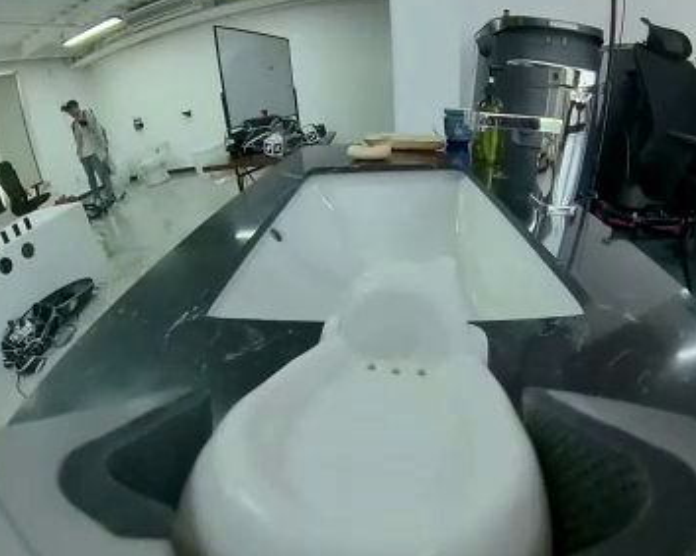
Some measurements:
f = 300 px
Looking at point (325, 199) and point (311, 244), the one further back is point (325, 199).
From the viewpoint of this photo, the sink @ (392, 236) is 0.543 meters away.
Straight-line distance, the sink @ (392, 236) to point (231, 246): 0.315 meters.
